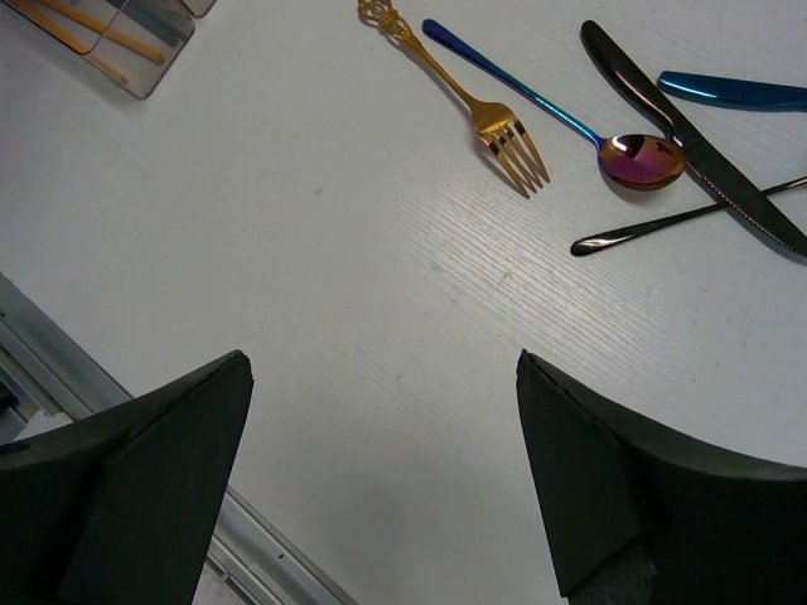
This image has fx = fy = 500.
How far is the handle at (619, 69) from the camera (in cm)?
34.3
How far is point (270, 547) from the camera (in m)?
0.337
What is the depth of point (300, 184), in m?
0.361
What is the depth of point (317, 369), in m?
0.344
